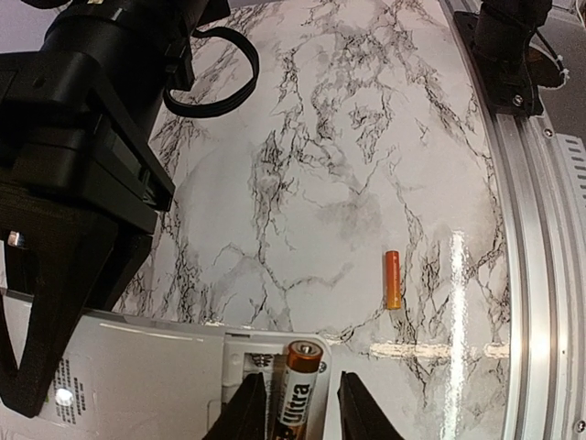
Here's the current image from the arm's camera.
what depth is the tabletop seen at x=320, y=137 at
About 285 mm.
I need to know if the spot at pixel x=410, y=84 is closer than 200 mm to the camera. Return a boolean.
False
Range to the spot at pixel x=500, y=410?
About 167 mm.
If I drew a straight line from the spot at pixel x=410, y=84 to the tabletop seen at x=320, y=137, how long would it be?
About 120 mm.
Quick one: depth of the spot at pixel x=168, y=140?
About 326 mm.
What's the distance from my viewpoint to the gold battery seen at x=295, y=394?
About 80 mm.
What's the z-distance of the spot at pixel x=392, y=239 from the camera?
About 235 mm.
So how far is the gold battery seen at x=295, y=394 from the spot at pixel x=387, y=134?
About 251 mm.
